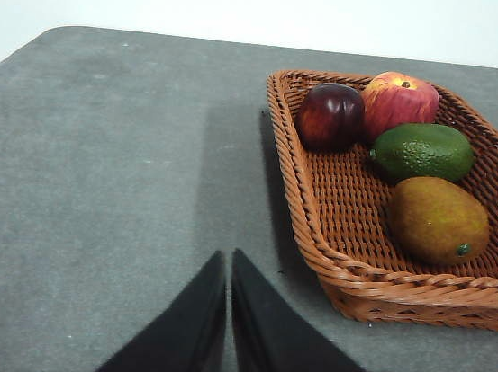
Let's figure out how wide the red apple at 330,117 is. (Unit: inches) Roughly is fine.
around 2 inches
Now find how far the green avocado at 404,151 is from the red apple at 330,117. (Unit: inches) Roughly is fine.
around 3 inches
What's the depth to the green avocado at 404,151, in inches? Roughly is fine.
around 13 inches
